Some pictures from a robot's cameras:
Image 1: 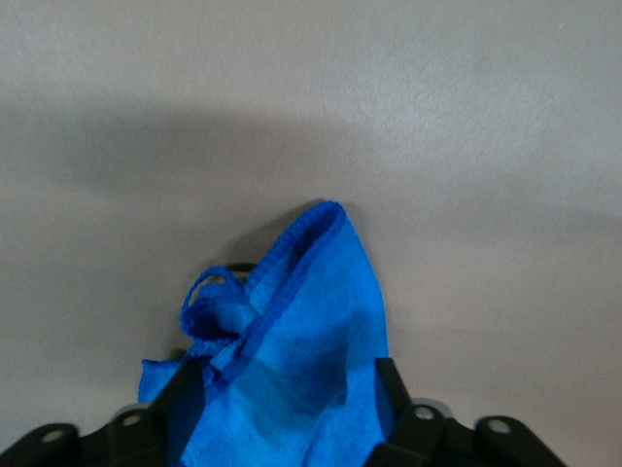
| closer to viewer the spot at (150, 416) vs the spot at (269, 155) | The spot at (150, 416) |
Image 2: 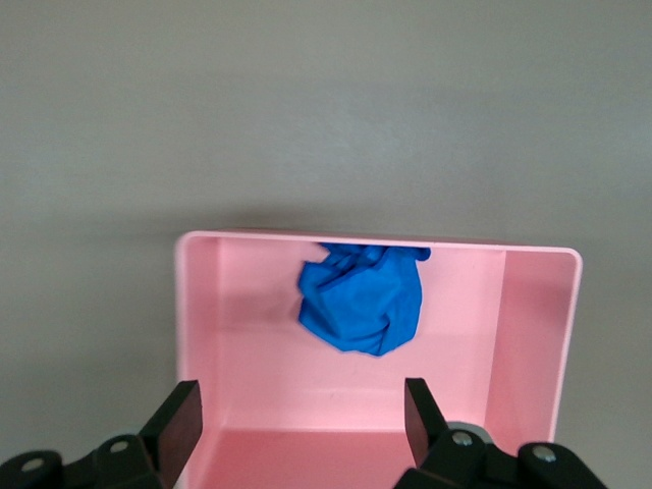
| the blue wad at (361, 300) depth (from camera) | 36.9 centimeters |
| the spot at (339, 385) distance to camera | 43.1 centimeters |
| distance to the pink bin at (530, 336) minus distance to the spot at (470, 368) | -6.1 centimeters |
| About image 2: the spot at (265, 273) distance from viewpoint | 40.4 centimeters |
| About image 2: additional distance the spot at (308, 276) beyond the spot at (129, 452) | 29.3 centimeters |
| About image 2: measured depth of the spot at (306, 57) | 37.4 centimeters |
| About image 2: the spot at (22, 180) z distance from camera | 37.4 centimeters |
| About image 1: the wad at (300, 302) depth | 14.5 centimeters |
